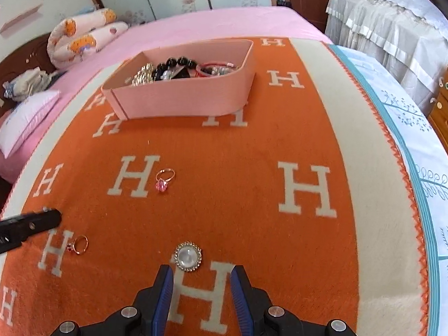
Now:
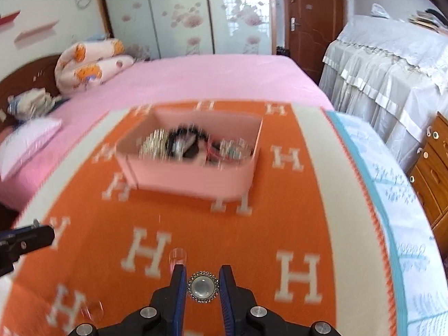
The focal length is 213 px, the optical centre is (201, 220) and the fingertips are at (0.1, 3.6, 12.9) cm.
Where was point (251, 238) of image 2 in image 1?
[247, 149]
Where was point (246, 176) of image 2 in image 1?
[239, 89]
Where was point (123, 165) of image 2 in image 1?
[110, 99]
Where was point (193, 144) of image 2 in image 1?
[182, 70]
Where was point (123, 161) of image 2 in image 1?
[111, 98]
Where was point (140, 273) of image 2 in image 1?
[126, 197]
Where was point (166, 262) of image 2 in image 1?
[153, 183]
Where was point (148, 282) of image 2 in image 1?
[134, 203]
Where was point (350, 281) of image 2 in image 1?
[369, 197]
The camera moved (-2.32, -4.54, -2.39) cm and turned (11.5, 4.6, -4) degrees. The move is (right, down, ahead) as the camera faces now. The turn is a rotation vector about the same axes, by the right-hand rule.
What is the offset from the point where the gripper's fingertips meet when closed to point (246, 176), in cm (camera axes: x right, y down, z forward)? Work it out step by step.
Match in image 1: (239, 89)
Lens distortion: too large to triangulate
Depth by eye: about 24.8 cm
Right of the camera: about 5.3 cm
Down from the camera: about -5.4 cm
Offset = (right, down, depth) - fingertips = (5.3, -5.4, 24.8) - (0.1, 3.6, 12.9) = (5.2, -9.0, 11.9) cm
Would the fingertips close on that exact spot? no
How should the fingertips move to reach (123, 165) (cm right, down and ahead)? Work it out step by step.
Match in image 1: (110, 99)
Lens distortion: too large to triangulate
Depth by eye: about 27.4 cm
Right of the camera: about -10.9 cm
Down from the camera: about -7.7 cm
Offset = (right, down, depth) - fingertips = (-10.9, -7.7, 27.4) - (0.1, 3.6, 12.9) = (-11.0, -11.3, 14.5) cm
Would the fingertips close on that exact spot? no
